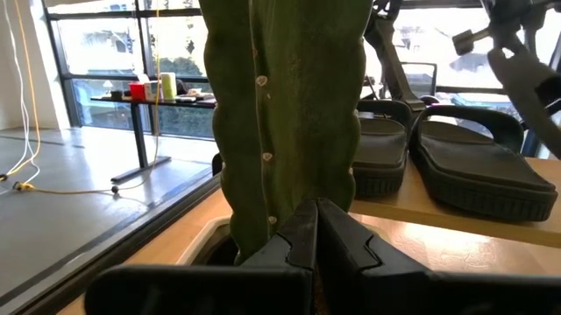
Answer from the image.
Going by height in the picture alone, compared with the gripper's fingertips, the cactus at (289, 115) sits higher.
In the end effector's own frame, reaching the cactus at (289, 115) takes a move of 8 mm left, 35 mm up and 11 mm forward.
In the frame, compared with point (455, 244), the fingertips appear higher.
